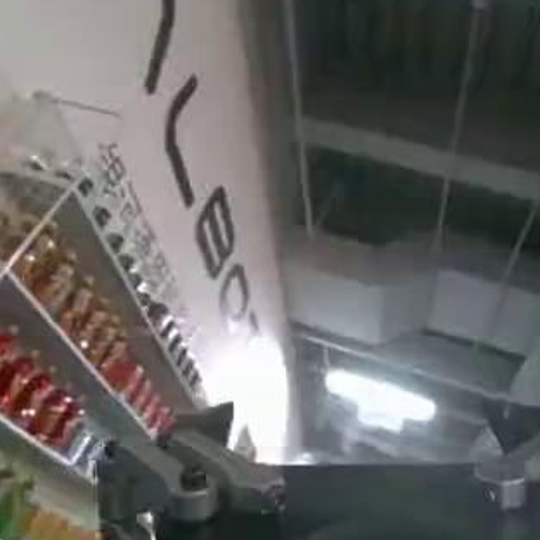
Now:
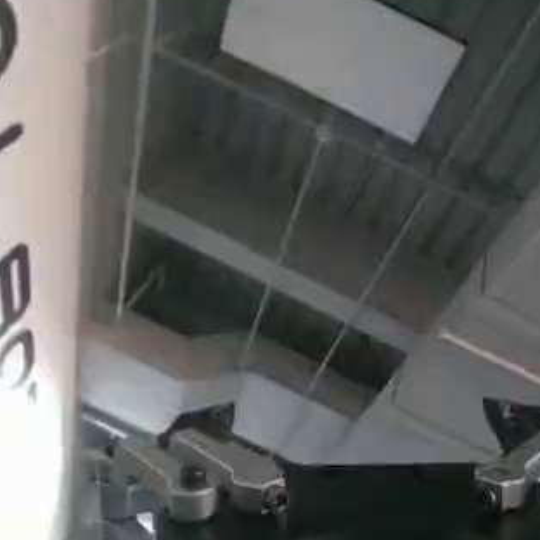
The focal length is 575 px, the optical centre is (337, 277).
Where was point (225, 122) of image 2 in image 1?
[371, 20]
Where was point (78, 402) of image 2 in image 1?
[290, 322]
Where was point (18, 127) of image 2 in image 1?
[193, 79]
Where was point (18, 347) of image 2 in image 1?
[234, 280]
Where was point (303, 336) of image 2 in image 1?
[491, 223]
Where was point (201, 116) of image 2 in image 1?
[346, 22]
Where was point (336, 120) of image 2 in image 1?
out of view
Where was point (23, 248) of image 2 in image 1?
[220, 191]
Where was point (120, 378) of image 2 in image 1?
[323, 294]
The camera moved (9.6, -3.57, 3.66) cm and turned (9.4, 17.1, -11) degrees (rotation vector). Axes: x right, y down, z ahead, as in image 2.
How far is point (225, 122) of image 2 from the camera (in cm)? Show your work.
Match in image 1: (371, 20)
Lens distortion: small
Corrected for the turn = (371, 20) rotated by (-9.4, -17.1, 11) degrees = (239, 118)
Shift in x = 239 − 225 = 14 px
Pixels from centre = 239 − 337 = -98 px
Depth = (focal length × move right − pixels from centre × move ahead) / shift = (575 × 9.6 − (-98) × 3.66) / 14 = (5520 − (-358.68)) / 14 = 5878.68 / 14 = 419.9 cm
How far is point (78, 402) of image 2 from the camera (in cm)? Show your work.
Match in image 1: (290, 322)
Lens distortion: small
Corrected for the turn = (290, 322) rotated by (-9.4, -17.1, 11) degrees = (86, 398)
Shift in x = 86 − 78 = 8 px, too small to triangulate
Depth by eye ≈ 610.8 cm
